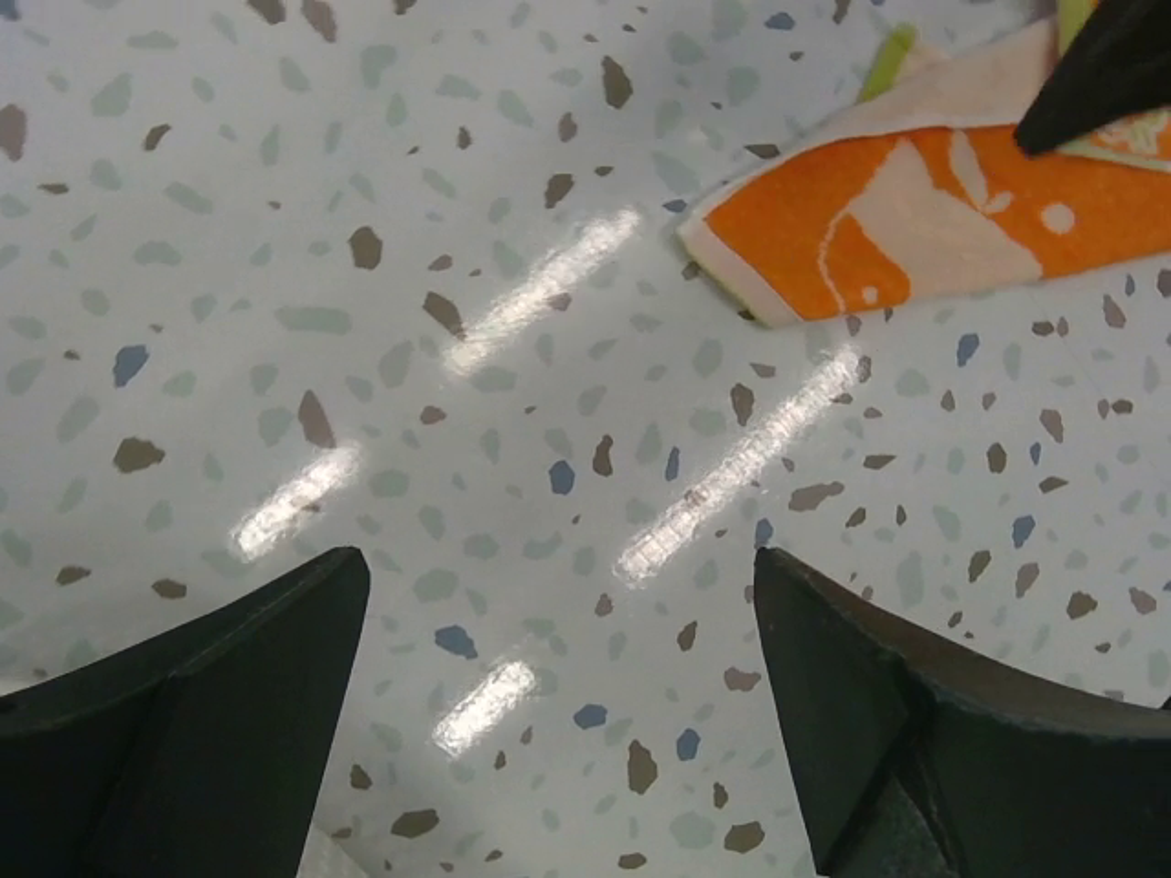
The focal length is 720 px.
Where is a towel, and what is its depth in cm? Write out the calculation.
Pixel: (912, 200)
Edge pixels: (878, 87), (960, 293)
Size in the image = √((960 − 878)² + (293 − 87)²) = 222 px
Actual size ≈ 11.1 cm
Depth = focal length × actual size / size in the image = 720 × 11.1 / 222 = 36.0 cm
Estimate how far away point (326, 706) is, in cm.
12.5
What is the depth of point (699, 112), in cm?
34.2
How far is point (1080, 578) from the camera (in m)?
0.388
